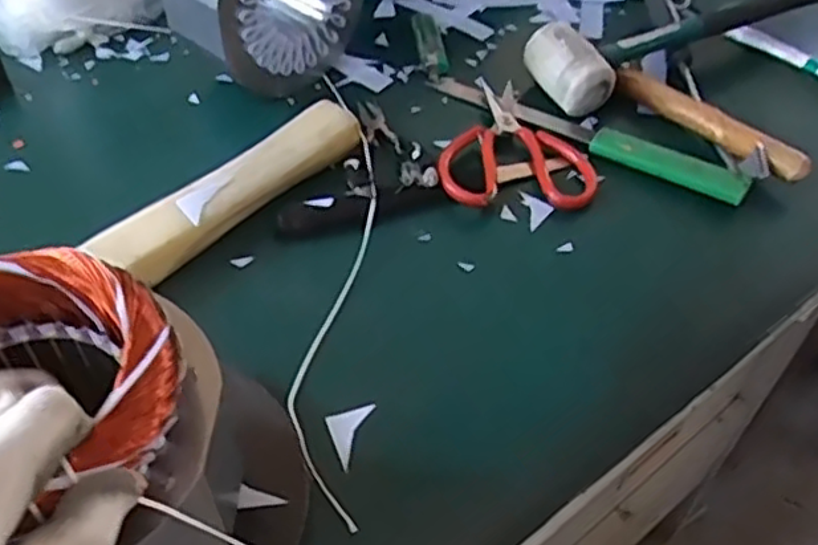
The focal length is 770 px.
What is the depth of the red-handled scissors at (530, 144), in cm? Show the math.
Edges: (437, 175), (598, 175)
Real size across the view ~ 12.5 cm
Size in pixels = 598 - 437 = 161 px
Distance from the camera = focal length * real size / size in pixels = 770 * 12.5 / 161 = 59.8 cm
